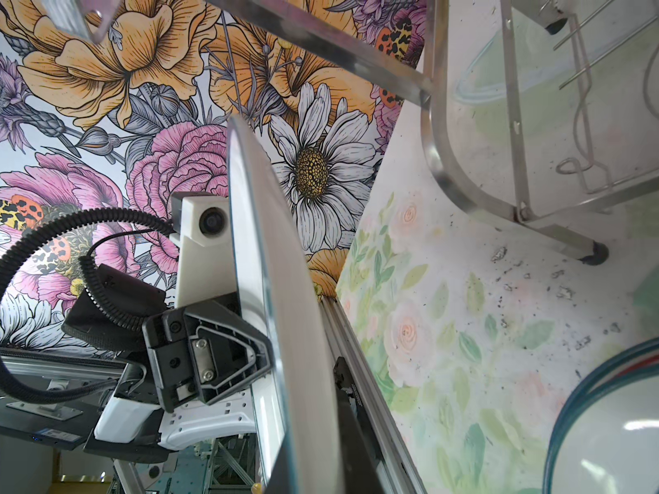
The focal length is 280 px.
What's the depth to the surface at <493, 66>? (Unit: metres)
around 0.366 m
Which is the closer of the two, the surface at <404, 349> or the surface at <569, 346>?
the surface at <569, 346>
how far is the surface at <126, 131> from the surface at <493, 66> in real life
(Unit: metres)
around 0.630 m
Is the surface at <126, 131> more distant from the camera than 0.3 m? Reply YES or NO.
YES
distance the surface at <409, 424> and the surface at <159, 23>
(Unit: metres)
around 0.729 m
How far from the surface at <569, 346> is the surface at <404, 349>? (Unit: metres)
around 0.202 m
